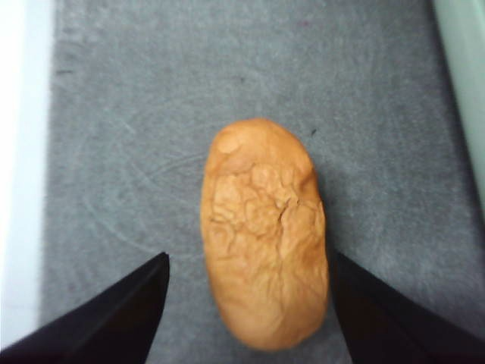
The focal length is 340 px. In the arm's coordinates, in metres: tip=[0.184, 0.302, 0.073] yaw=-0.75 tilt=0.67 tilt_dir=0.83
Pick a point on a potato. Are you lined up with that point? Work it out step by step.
Potato: pixel (266, 236)
Going straight down, the gripper lands at: (251, 262)
Error right in the image ≈ 0.005 m
Error up in the image ≈ 0.010 m
Image right, in the arm's axes = (cos(yaw), sin(yaw)) = (cos(-0.75), sin(-0.75)) = (0.732, -0.682)
Image up, in the arm's axes = (-sin(yaw), cos(yaw)) = (0.682, 0.732)
Move = error right * image right + error up * image up = 0.005 * (0.732, -0.682) + 0.010 * (0.682, 0.732) = (0.010, 0.004) m
Target = tip + move = (0.184, 0.302) + (0.010, 0.004) = (0.194, 0.306) m
Length of the move = sqrt(0.010^2 + 0.004^2) = 0.011 m
Lined up (within 0.02 m)? 0.011 < 0.02, so yes
